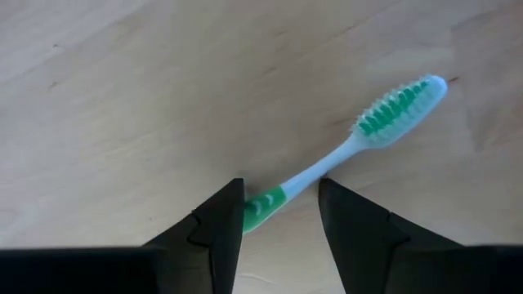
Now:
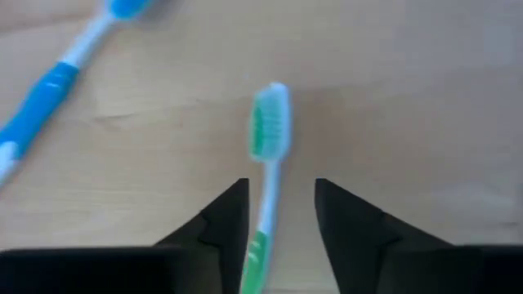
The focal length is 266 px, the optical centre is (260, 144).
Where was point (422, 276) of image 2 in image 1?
on the gripper
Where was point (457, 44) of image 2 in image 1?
out of view
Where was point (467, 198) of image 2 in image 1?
[398, 64]
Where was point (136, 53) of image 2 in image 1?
out of view
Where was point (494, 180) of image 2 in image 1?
[426, 30]
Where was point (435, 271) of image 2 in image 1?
on the gripper
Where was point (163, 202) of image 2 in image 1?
[70, 177]
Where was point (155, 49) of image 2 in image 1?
out of view
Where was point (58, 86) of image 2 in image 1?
out of view
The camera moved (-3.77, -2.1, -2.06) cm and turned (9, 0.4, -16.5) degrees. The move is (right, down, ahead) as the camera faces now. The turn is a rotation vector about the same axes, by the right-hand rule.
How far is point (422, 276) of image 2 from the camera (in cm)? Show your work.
Same point in image 1: it moves with the camera, so can't triangulate
Depth by eye ≈ 4.7 cm
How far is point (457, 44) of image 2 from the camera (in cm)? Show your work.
Same point in image 1: out of view, so can't triangulate
Depth by eye ≈ 10.1 cm
